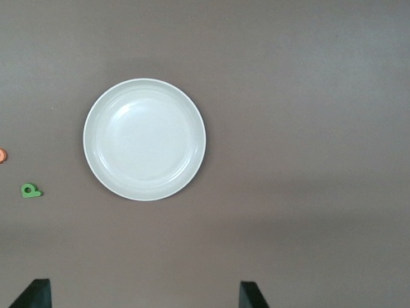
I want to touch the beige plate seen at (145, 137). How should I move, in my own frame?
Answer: Left 0.026 metres, up 0.073 metres, forward 0.384 metres.
